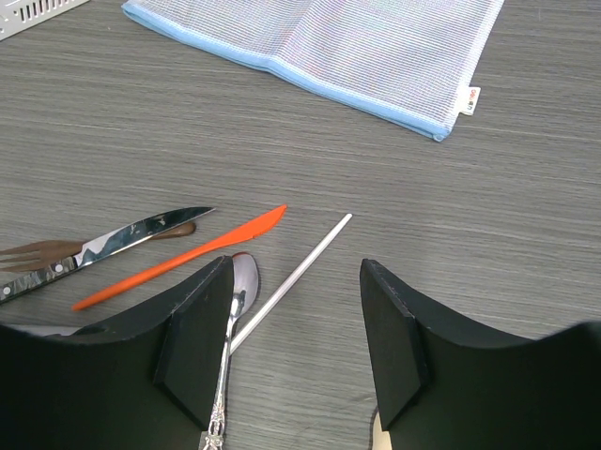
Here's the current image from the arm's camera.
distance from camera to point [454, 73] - 0.318 m
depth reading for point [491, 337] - 0.072 m
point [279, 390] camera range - 0.270 m
